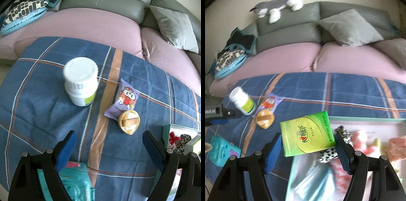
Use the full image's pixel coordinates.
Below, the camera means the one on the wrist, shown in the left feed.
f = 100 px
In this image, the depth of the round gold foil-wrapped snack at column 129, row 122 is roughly 17.9 cm.
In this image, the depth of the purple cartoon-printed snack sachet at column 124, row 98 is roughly 20.3 cm.
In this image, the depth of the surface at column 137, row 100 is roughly 22.8 cm.
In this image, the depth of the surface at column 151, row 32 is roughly 48.5 cm.
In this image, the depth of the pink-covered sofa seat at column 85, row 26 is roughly 34.5 cm.
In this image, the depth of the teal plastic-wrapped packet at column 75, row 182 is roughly 8.4 cm.
